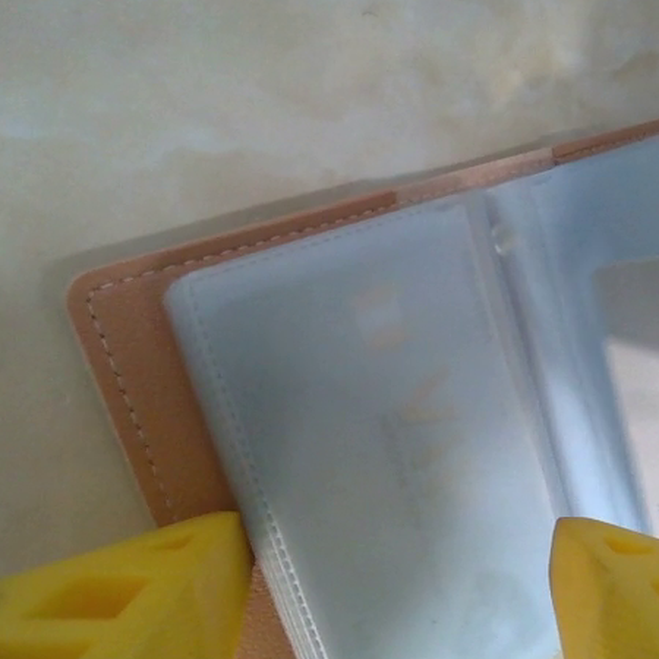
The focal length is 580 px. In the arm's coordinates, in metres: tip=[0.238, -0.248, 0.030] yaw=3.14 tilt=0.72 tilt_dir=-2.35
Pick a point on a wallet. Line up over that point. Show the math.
Wallet: pixel (385, 362)
Spot straight below the gripper: (372, 530)
Gap right in the image ~ 0.002 m
Gap up in the image ~ 0.029 m
Image right, in the arm's axes = (cos(yaw), sin(yaw)) = (cos(3.14), sin(3.14)) = (-1.000, 0.002)
Image up, in the arm's axes = (-sin(yaw), cos(yaw)) = (-0.002, -1.000)
Move = gap right * image right + gap up * image up = 0.002 * (-1.000, 0.002) + 0.029 * (-0.002, -1.000) = (-0.002, -0.029) m
New position = tip + move = (0.238, -0.248) + (-0.002, -0.029) = (0.236, -0.277) m
Length of the move = sqrt((-0.002)**2 + (-0.029)**2) = 0.029 m
Already lined up (within 0.02 m)? 0.029 >= 0.02, so no
